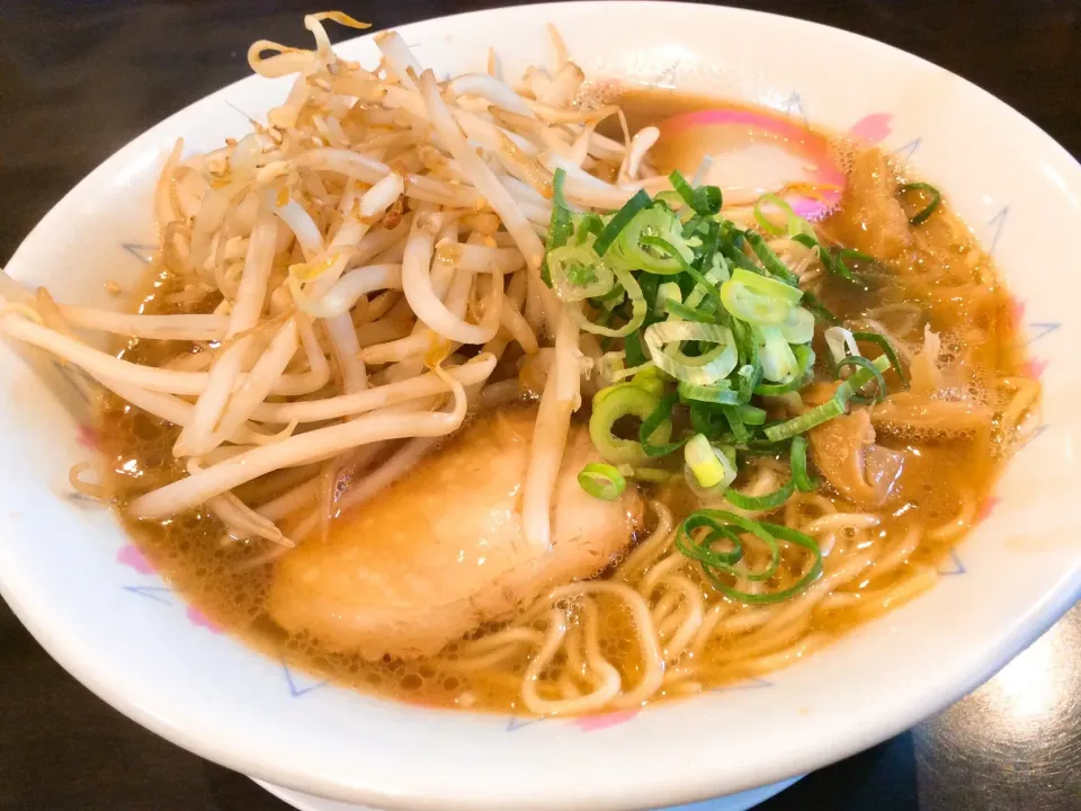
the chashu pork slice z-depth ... 0.19 m
